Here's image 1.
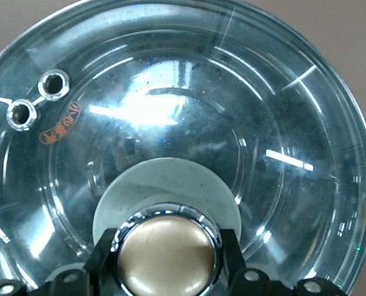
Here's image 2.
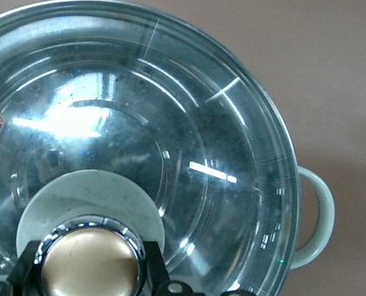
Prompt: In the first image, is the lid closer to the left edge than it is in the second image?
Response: No

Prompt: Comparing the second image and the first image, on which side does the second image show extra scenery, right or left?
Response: Right

